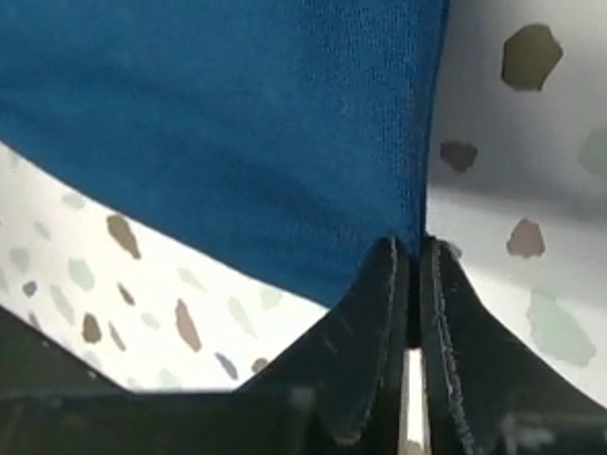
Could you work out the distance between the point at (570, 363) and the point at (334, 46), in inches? It's about 3.5 inches.
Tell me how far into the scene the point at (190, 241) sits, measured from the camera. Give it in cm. The depth is 24.9 centimeters.
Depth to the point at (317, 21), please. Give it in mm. Maybe 175 millimeters.
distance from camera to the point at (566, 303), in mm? Its depth is about 176 millimeters.
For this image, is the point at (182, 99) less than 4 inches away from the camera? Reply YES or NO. NO
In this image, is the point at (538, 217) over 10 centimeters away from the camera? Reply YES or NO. YES
